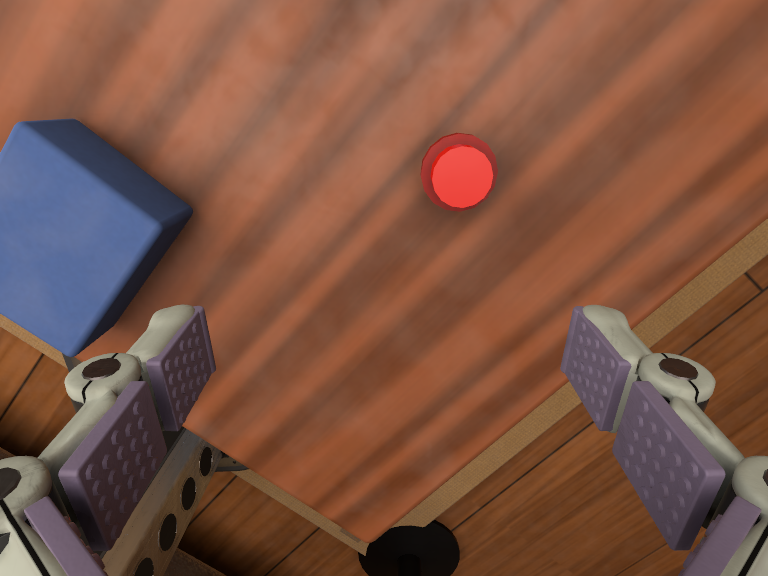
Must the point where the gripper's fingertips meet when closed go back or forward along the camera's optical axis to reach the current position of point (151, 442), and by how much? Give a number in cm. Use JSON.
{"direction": "back", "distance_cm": 3.4}

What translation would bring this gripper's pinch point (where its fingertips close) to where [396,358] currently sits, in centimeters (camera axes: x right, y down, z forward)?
(0.9, 4.4, 24.5)

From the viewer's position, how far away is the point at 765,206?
1.078ft

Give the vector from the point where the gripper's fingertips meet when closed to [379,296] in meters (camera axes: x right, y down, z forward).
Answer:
(-0.005, -0.008, 0.224)

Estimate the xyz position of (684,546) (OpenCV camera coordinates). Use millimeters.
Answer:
(58, 50, 90)

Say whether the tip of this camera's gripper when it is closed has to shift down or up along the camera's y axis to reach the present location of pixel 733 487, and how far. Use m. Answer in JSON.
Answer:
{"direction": "down", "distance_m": 0.020}

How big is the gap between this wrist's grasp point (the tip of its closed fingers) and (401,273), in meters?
0.218

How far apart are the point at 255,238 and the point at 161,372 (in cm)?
24.9

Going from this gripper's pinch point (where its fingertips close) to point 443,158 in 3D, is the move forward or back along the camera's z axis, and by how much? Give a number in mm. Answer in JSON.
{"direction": "forward", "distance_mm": 132}

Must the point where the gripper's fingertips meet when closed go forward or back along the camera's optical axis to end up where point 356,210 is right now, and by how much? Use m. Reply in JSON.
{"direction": "forward", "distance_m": 0.199}

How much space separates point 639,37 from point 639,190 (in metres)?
0.098

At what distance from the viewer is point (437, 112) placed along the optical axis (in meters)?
0.312

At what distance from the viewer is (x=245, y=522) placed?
153.3cm

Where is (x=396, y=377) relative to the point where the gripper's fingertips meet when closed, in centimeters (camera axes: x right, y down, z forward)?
(0.9, 6.1, 25.2)

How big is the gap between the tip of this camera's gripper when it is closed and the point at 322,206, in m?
0.217

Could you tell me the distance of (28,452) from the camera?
4.752 feet

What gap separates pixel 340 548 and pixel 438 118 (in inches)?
63.38

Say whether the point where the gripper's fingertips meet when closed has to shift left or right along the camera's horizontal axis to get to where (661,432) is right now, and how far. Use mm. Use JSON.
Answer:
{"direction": "right", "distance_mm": 54}

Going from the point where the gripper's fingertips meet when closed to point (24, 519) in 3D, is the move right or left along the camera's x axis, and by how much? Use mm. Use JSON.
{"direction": "left", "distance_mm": 59}

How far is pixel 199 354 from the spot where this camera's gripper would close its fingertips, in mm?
54
